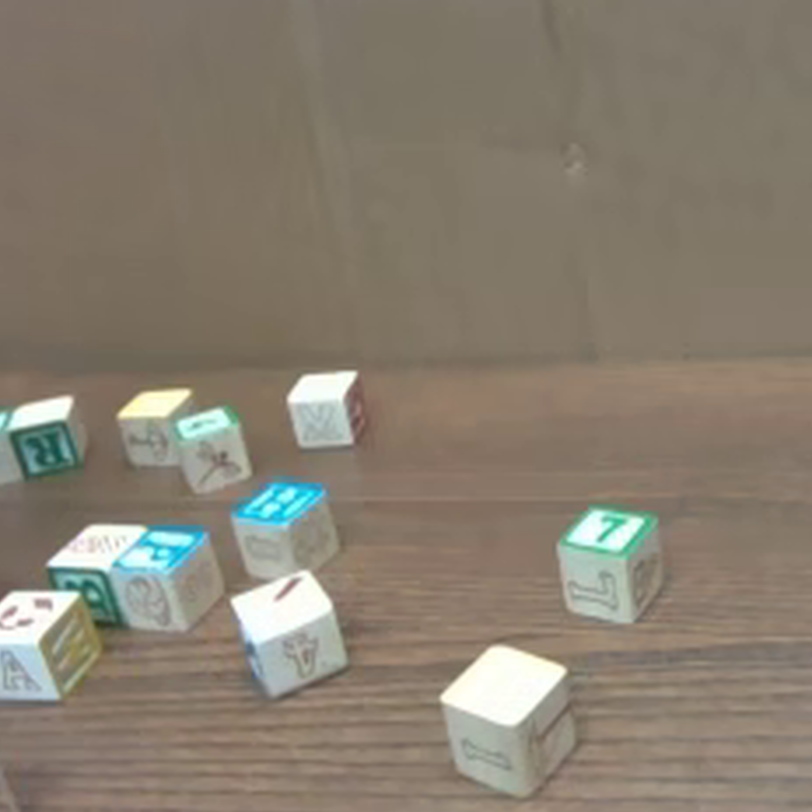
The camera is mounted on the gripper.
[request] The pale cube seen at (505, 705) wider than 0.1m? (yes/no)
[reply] no
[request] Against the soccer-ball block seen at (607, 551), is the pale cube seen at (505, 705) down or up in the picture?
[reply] down
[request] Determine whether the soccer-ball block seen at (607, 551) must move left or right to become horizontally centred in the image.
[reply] left
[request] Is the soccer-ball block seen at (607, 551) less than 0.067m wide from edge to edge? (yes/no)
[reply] yes
